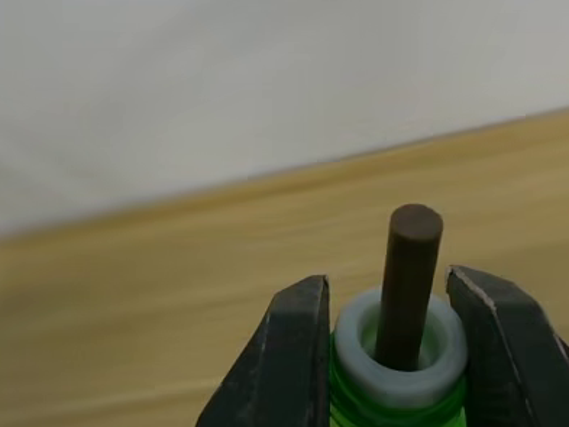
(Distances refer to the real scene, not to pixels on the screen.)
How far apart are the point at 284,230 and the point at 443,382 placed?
6.45 inches

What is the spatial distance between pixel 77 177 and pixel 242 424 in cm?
23.7

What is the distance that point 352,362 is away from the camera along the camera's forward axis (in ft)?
0.27

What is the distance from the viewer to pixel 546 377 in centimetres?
6.4

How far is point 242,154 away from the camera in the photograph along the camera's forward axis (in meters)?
0.26

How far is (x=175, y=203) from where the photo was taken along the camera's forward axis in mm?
273

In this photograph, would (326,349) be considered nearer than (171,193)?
Yes

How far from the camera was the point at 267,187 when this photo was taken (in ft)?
0.85

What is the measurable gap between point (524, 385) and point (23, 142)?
252mm

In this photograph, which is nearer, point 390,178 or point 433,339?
point 433,339

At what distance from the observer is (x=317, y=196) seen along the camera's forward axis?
0.812 ft

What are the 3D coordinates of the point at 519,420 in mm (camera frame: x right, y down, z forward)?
(28, 25, 63)

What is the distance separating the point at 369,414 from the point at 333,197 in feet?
0.55

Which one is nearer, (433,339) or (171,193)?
(433,339)

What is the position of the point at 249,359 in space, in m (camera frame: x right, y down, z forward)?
(-0.004, 0.019, 0.073)

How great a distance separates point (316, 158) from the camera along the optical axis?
0.26m

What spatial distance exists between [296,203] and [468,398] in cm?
17.1

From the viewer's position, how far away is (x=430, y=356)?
85 millimetres

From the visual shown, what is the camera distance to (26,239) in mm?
286

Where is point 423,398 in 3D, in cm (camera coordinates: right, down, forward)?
(2.0, 2.7, 7.8)

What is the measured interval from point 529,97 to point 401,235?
7.58 inches
